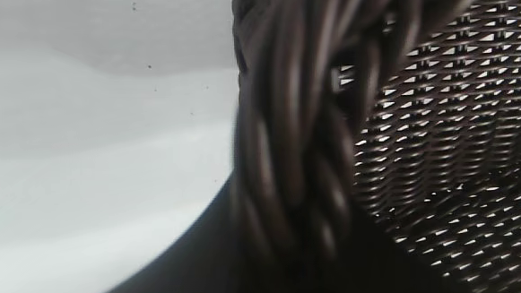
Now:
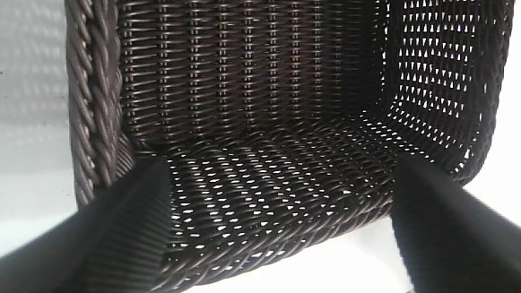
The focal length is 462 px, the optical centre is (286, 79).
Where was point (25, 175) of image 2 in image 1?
[175, 158]
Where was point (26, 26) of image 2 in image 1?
[169, 12]
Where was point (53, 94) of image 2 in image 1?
[198, 80]
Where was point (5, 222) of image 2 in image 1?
[160, 200]
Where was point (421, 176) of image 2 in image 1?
on the gripper
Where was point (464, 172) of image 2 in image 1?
out of view
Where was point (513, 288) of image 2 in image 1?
on the gripper
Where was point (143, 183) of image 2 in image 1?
on the gripper
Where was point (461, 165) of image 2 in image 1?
out of view
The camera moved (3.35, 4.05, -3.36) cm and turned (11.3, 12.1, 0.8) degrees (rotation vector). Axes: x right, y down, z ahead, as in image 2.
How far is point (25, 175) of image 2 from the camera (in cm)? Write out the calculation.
Match in image 1: (175, 158)
Lens distortion: small
Corrected for the turn = (175, 158) rotated by (-11.3, -12.1, -0.8) degrees = (56, 270)
Shift in y = 270 - 175 = 95 px
Pixels from centre = 270 - 79 = 191 px
Depth = (focal length * move down - pixels from centre * move ahead) / shift = (462 * 4.05 - 191 * (-3.36)) / 95 = (1871.1 - (-641.76)) / 95 = 2512.86 / 95 = 26.5 cm
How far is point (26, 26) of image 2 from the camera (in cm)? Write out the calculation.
Match in image 1: (169, 12)
Lens distortion: small
Corrected for the turn = (169, 12) rotated by (-11.3, -12.1, -0.8) degrees = (59, 105)
Shift in y = 105 - 26 = 79 px
Pixels from centre = 105 - 79 = 26 px
Depth = (focal length * move down - pixels from centre * move ahead) / shift = (462 * 4.05 - 26 * (-3.36)) / 79 = (1871.1 - (-87.36)) / 79 = 1958.46 / 79 = 24.8 cm
